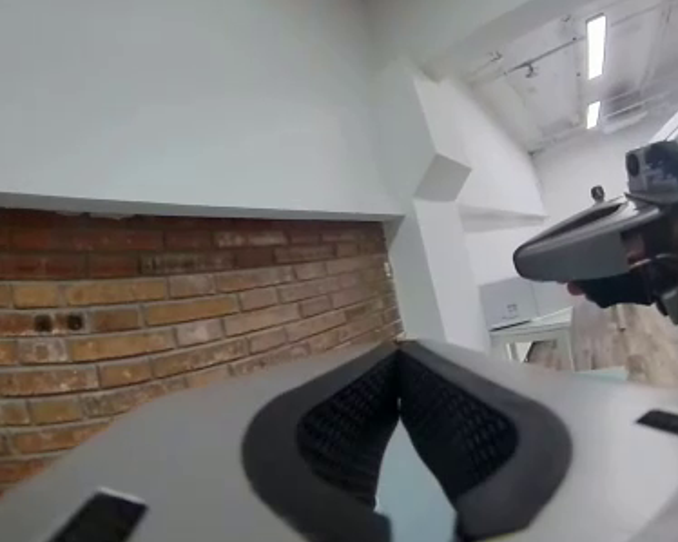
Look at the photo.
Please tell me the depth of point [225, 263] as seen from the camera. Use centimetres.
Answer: Point [225, 263] appears at a camera distance of 72.3 cm.
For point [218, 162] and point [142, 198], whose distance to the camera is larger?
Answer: Checking point [218, 162] against point [142, 198], the farther from the camera turns out to be point [218, 162].
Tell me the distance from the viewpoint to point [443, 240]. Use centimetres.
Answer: Measured from the camera, point [443, 240] is 112.8 cm away.
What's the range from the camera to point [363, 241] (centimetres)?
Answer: The estimated depth of point [363, 241] from the camera is 107.1 cm.
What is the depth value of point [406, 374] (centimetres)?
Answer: Measured from the camera, point [406, 374] is 10.5 cm away.
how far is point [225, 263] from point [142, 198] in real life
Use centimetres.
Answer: The distance from point [142, 198] to point [225, 263] is 27.9 cm.
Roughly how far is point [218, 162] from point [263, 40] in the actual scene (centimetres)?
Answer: Between point [218, 162] and point [263, 40], the distance is 49.9 cm.
